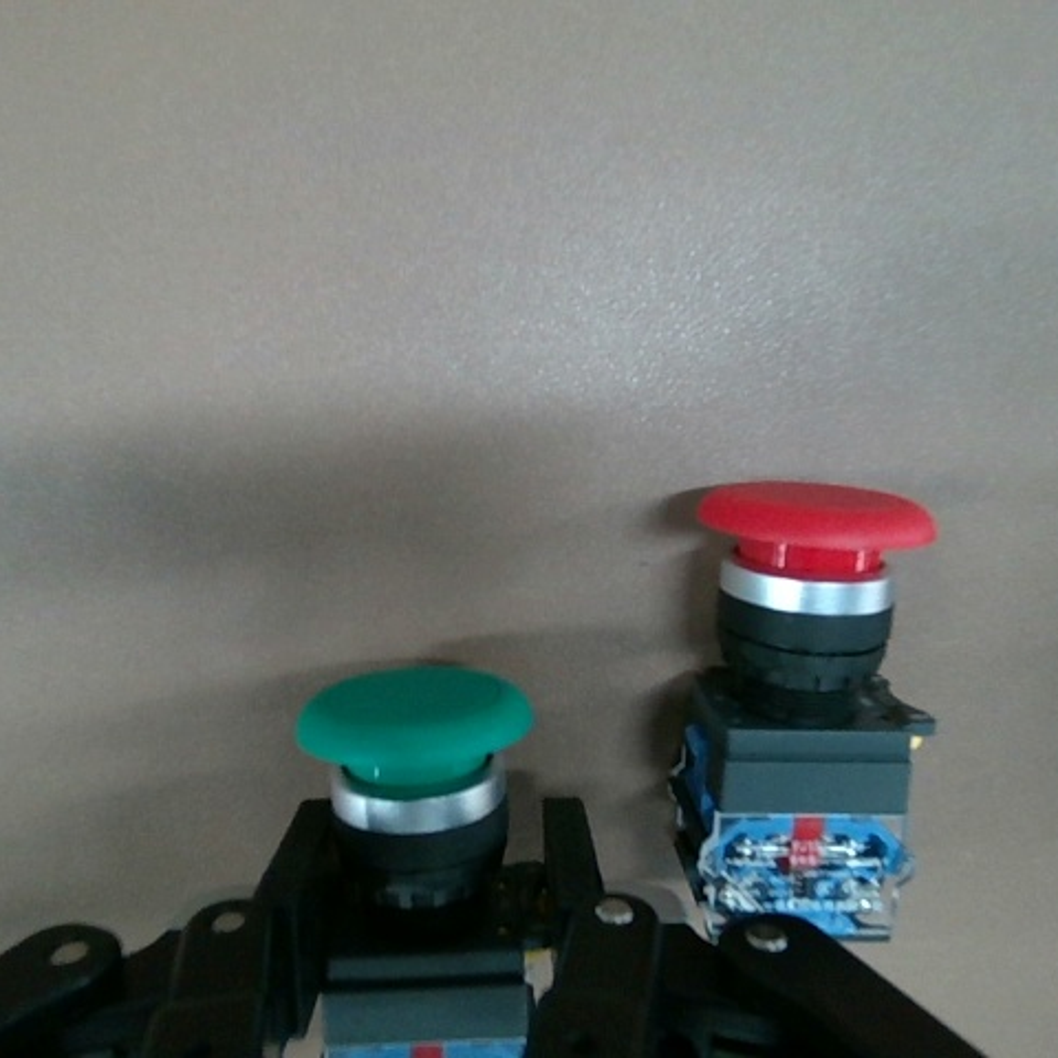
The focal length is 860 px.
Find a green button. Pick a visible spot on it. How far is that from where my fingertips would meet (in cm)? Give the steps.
Where the fingertips would meet: pixel (440, 843), depth ≈ 16.4 cm
Green button: pixel (419, 728), depth ≈ 13.2 cm
Forward = object depth - fingertip depth = 13.2 - 16.4 = -3.2 cm
Right of the fingertips ≈ -0.1 cm
Down from the fingertips ≈ -3.0 cm
Total distance = √(forward² + right² + down²) = √((-3.2)² + (-0.1)² + (-3.0)²) = 4.4 cm
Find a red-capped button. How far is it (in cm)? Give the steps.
Position in the image: (807, 530)
Edge pixels: (717, 530), (935, 530)
Size in pixels = 935 - 717 = 218 px
Physical size ≈ 3.4 cm
Depth = focal length · physical size / size in pixels = 860 · 3.4 / 218 = 13.4 cm
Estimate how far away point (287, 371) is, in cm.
15.9
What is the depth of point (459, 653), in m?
0.168
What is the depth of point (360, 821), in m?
0.132
